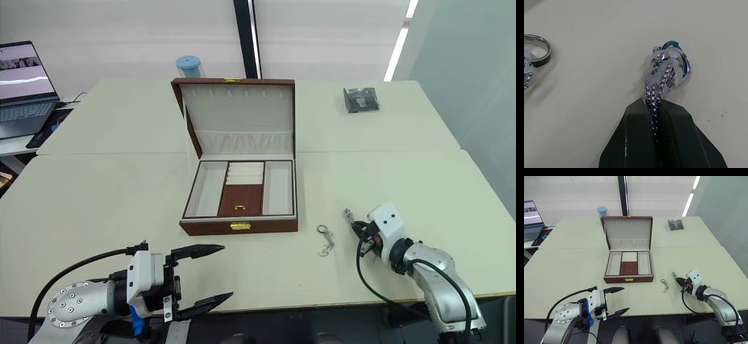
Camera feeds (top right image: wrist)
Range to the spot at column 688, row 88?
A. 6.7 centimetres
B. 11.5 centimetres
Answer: B
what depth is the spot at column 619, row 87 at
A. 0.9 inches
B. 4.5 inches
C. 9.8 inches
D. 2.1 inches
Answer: B
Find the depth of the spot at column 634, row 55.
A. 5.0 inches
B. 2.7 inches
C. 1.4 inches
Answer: A
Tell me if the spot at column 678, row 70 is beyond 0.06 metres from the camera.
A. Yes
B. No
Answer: A
